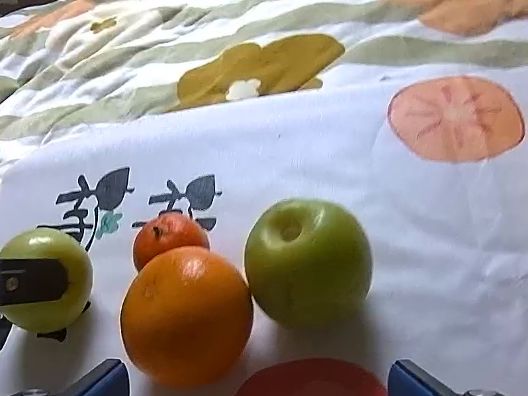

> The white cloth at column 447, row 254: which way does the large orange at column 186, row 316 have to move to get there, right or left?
right
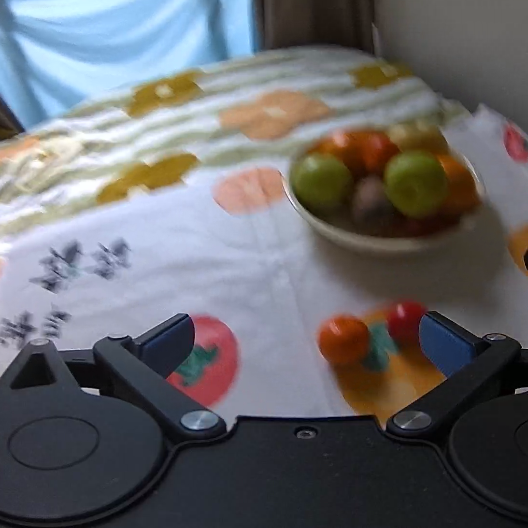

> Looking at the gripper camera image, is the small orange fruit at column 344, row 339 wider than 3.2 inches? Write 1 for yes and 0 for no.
0
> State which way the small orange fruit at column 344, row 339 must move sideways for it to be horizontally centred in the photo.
left
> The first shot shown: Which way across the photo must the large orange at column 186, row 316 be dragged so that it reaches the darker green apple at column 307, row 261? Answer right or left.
right
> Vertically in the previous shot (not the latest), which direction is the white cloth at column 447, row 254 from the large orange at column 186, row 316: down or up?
up
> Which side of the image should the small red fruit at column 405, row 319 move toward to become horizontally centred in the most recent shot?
left
